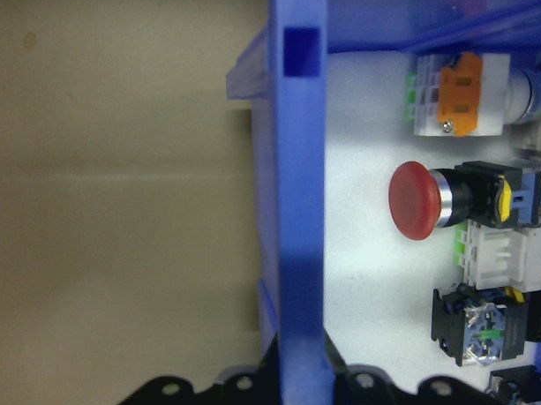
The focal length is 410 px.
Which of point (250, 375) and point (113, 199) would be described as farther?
point (113, 199)

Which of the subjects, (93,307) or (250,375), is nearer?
(250,375)

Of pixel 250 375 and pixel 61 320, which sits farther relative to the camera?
pixel 61 320

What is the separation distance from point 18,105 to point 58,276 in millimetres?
103

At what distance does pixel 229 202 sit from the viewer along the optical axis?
0.826ft

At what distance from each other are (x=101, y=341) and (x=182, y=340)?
0.051 metres

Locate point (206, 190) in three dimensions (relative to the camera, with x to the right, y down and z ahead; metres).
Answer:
(-0.039, -0.008, 0.249)

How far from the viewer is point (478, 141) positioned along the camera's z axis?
24.9 centimetres

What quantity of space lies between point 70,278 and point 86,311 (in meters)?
0.024

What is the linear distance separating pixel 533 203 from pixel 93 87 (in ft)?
0.822

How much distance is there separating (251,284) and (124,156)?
0.111 meters

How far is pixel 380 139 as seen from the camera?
0.797ft

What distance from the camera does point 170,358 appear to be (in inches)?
10.57

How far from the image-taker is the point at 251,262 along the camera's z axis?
0.261m

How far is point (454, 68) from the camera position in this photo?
21.0cm

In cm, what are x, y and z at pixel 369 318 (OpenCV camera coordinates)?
(6.5, 7.6, 26.7)

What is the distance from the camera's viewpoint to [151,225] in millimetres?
250

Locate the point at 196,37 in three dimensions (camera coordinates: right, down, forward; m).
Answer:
(-0.043, -0.095, 0.234)

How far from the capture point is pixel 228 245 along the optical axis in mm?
257

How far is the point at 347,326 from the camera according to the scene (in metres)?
0.267

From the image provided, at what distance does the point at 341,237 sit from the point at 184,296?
0.350ft
